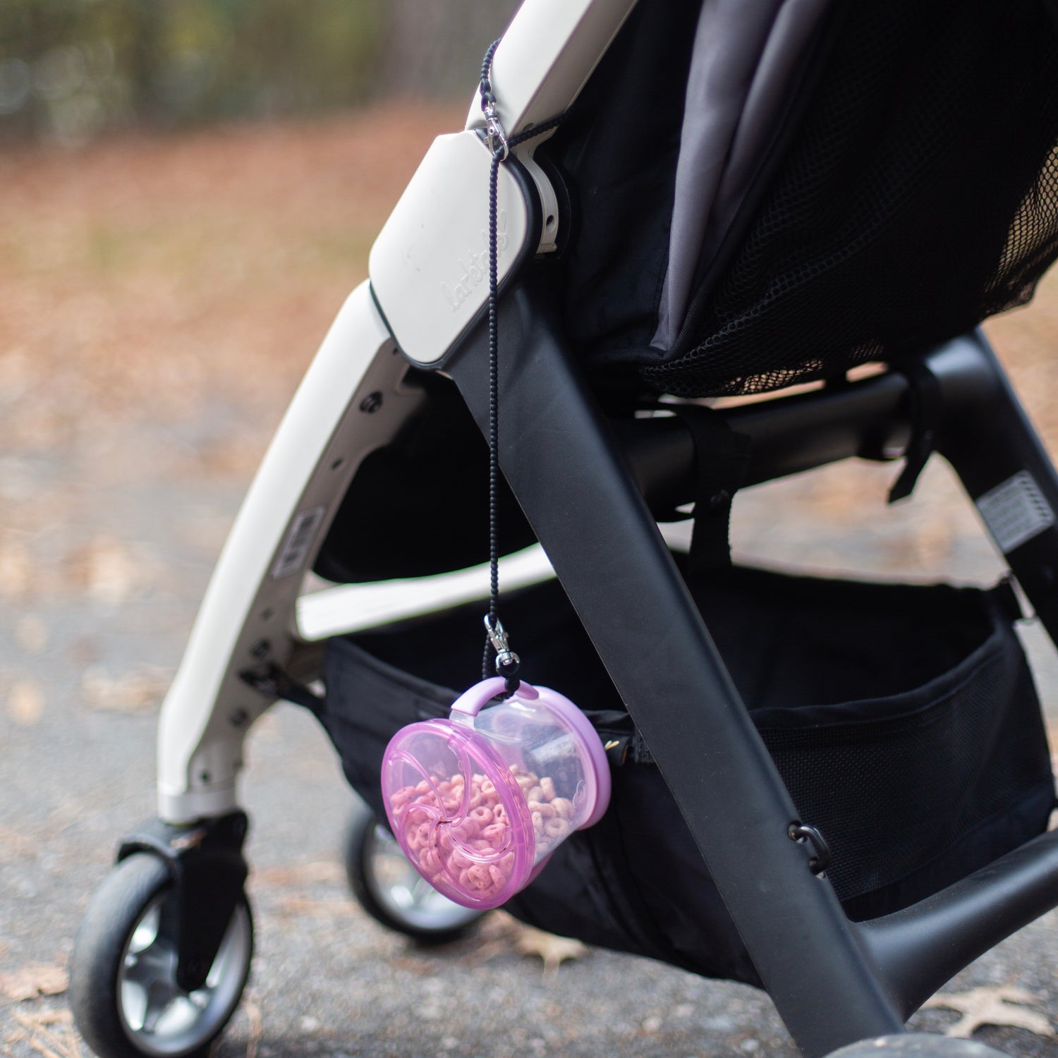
Input: Is the pink snack container located at (492, 791)'s width bigger than 2 in?
Output: Yes
Input: I'm trying to figure out if the black plastic wheel fork located at (198, 884) or the pink container handle loop is closer to the camera. Which?
Output: pink container handle loop
Input: Let me know the length of the braided black cord. In inches, please.
Output: 11.9
Input: Find the depth of the braided black cord. In inches, please.
Output: 30.7
Input: Work out how far the braided black cord located at (497, 156) is from the pink container handle loop located at (488, 694). In inches, please.
Output: 9.8
